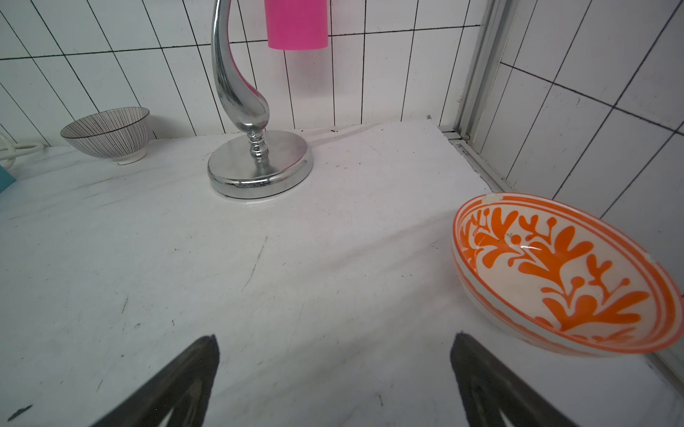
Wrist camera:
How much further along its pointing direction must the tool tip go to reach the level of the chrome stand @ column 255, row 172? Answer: 23.6 cm along the approach axis.
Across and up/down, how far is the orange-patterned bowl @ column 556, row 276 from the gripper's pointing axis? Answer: Shift 17.5 cm to the right and 3.8 cm down.
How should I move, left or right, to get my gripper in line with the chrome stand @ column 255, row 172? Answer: It's left for the chrome stand @ column 255, row 172.
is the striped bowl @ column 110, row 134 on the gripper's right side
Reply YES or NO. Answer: NO
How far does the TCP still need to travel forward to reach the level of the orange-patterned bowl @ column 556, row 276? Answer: Estimated 8.5 cm.
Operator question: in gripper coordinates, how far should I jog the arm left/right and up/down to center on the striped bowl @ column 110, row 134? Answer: Aligning the claw with the striped bowl @ column 110, row 134 in the gripper's own frame takes 31.2 cm to the left and 3.0 cm up.
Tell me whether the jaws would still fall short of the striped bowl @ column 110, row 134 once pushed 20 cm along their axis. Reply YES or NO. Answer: YES
